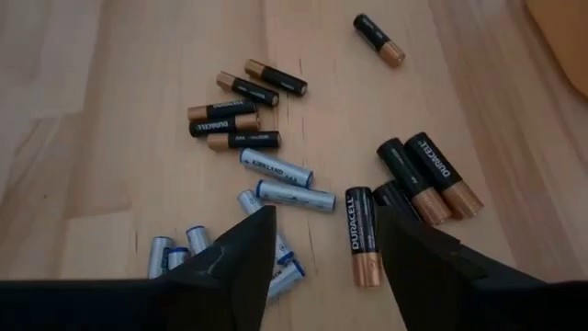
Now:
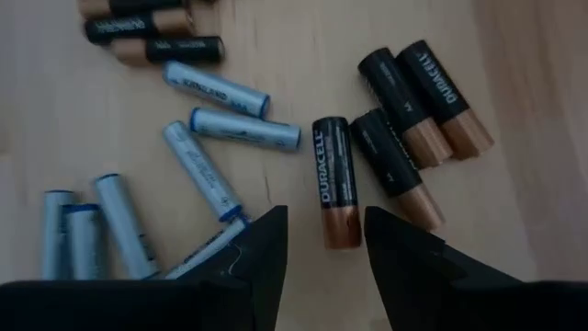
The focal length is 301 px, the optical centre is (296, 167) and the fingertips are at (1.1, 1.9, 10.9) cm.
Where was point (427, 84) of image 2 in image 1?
[429, 163]
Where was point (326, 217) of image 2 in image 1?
[355, 261]
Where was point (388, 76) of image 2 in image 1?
[398, 158]
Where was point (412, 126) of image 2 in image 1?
[418, 193]
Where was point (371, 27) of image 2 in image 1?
[385, 122]
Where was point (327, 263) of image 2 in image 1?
[356, 300]
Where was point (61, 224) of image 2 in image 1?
[163, 261]
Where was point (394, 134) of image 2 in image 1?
[407, 199]
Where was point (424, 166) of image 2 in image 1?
[430, 224]
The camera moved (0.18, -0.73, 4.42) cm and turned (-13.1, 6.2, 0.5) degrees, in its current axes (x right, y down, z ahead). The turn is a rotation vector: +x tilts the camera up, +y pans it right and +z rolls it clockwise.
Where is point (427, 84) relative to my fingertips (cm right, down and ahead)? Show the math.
Match in image 1: (429, 163)
Lens distortion: small
Corrected for the turn = (429, 163) rotated by (13.1, -6.2, -0.5) degrees = (395, 93)
Parallax in x = 395 - 427 = -32 px
Pixels from centre = 395 - 296 = 99 px
Depth = (focal length * move right - pixels from centre * move ahead) / parallax = (301 * 0.18 - 99 * 4.42) / (-32) = (54.18 - 437.58) / (-32) = -383.4 / (-32) = 12.0 cm
Right of the camera = (x - centre x) * depth / focal length = (427 - 296) * 12.0 / 301 = 5.2 cm
Down from the camera = (y - centre y) * depth / focal length = (84 - 167) * 12.0 / 301 = -3.3 cm
Offset = (right, down, depth) - fingertips = (5.2, -3.3, 12.0) - (1.1, 1.9, 10.9) = (4.1, -5.2, 1.1) cm
Would closing now pinch that exact spot? no
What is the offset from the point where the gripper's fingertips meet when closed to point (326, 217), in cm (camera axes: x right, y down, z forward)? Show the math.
Match in image 1: (355, 261)
Lens distortion: small
Corrected for the turn = (355, 261) rotated by (13.1, -6.2, -0.5) degrees = (320, 188)
Parallax in y = 188 - 217 = -29 px
Pixels from centre = 188 - 167 = 21 px
Depth = (focal length * move down - pixels from centre * move ahead) / parallax = (301 * (-0.73) - 21 * 4.42) / (-29) = (-219.73 - 92.82) / (-29) = -312.55 / (-29) = 10.8 cm
Right of the camera = (x - centre x) * depth / focal length = (326 - 296) * 10.8 / 301 = 1.1 cm
Down from the camera = (y - centre y) * depth / focal length = (217 - 167) * 10.8 / 301 = 1.8 cm
Offset = (right, down, depth) - fingertips = (1.1, 1.8, 10.8) - (1.1, 1.9, 10.9) = (0.0, -0.1, -0.1) cm
Would closing now pinch that exact spot? yes
